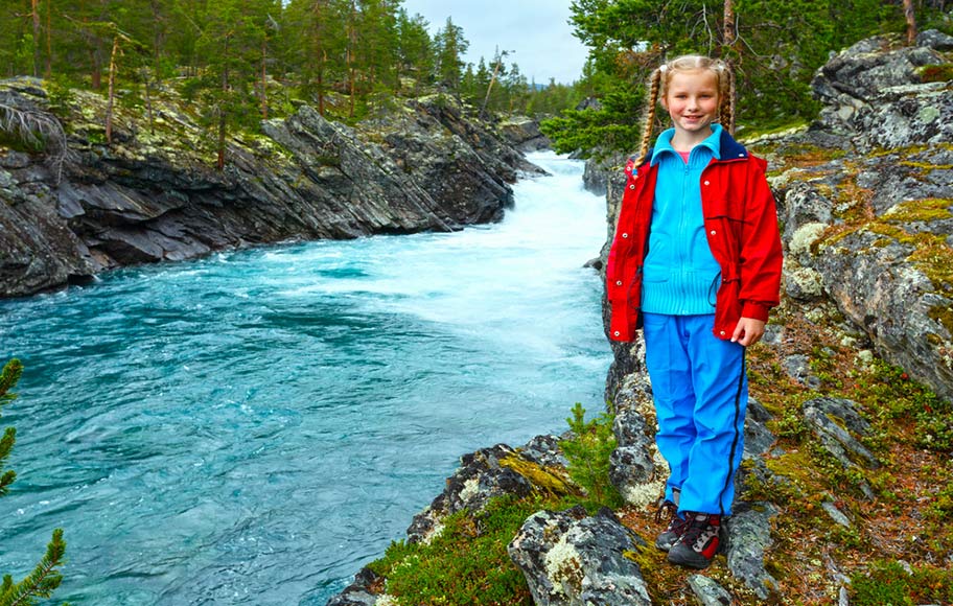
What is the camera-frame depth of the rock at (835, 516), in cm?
448.8
